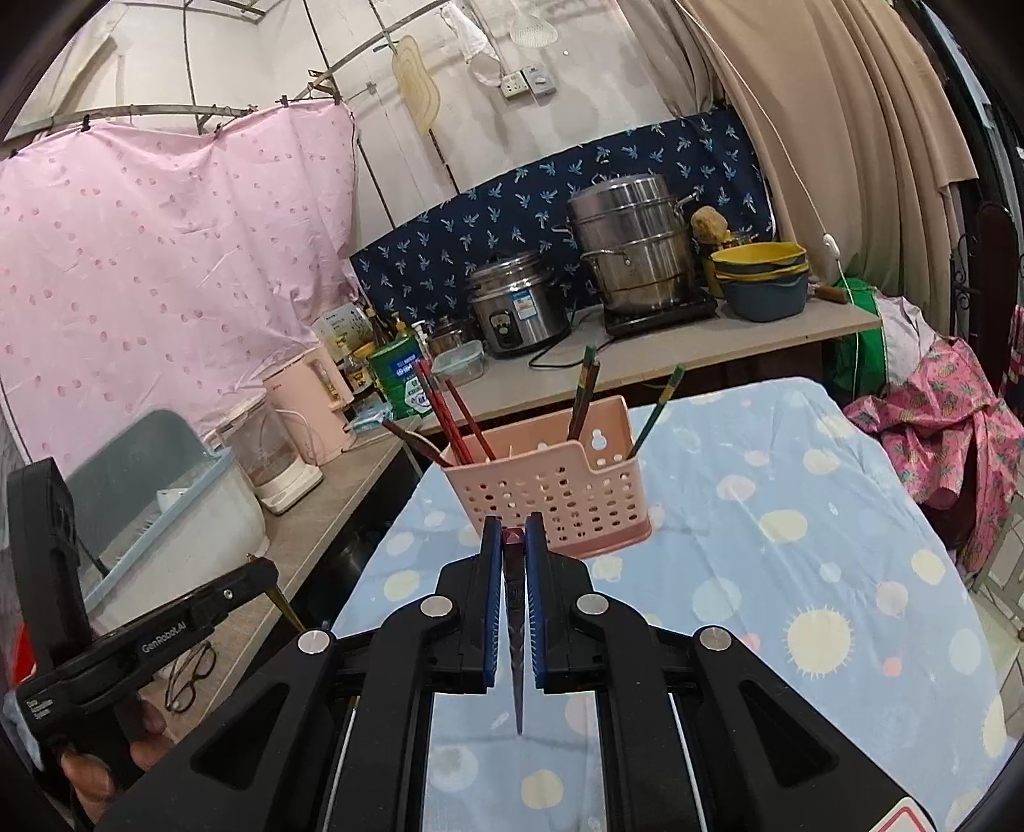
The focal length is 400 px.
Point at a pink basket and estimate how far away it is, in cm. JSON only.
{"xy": [584, 486], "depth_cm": 37.0}
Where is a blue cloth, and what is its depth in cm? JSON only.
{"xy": [414, 272], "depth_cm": 130.8}
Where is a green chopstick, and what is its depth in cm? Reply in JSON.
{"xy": [677, 374], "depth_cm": 28.9}
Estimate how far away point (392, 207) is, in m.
1.277
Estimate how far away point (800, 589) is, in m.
0.261
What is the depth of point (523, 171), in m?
1.049
